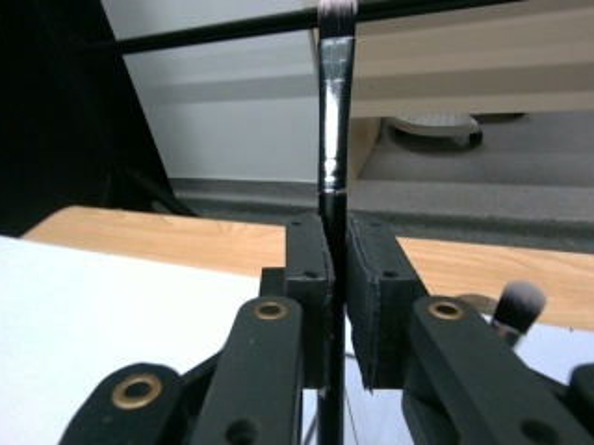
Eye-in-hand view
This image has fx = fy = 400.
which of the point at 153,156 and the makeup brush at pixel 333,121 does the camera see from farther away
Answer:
The point at 153,156.
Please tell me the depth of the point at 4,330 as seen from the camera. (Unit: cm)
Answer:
34.2 cm.
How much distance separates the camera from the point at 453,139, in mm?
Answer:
1786 mm.
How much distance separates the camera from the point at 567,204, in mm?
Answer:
1296 mm.
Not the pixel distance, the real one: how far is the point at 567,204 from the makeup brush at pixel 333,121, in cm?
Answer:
148.6 cm.
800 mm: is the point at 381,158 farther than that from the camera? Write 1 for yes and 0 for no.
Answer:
1
